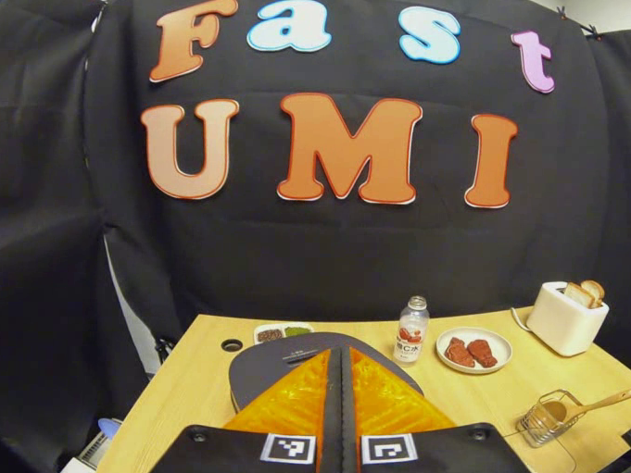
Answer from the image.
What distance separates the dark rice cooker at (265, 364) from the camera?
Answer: About 37.3 cm
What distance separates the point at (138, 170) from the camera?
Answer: About 80.5 cm
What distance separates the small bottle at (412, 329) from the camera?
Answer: About 58.4 cm
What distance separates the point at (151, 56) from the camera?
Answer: About 65.0 cm
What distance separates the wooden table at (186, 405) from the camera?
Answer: About 46.6 cm
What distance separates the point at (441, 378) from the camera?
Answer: About 55.4 cm
